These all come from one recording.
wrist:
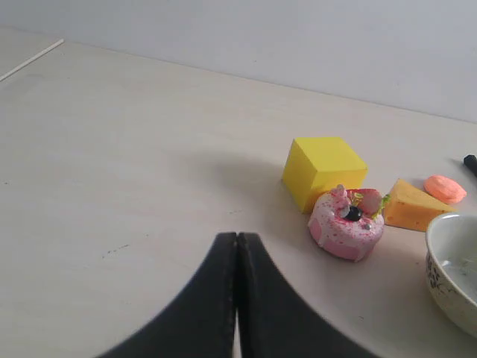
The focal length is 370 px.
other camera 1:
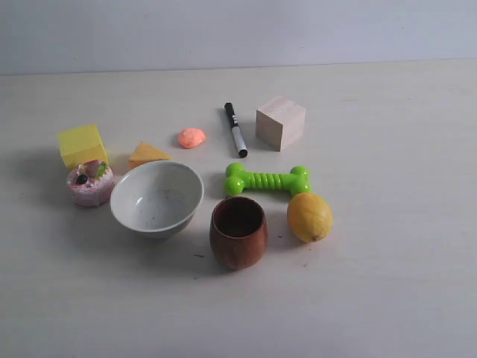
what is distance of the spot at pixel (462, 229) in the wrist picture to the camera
It's roughly 35.1 centimeters from the lens.
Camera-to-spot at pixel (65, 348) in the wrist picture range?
Estimated at 25.2 centimeters.
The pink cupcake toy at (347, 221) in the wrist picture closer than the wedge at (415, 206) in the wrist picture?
yes
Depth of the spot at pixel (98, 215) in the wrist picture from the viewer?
It's roughly 35.3 centimeters from the lens.
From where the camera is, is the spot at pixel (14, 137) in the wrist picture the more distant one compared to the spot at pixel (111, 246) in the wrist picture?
yes
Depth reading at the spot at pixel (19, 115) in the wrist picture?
Maybe 46.9 centimeters.
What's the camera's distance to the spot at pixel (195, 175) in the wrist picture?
Around 42.2 centimeters.
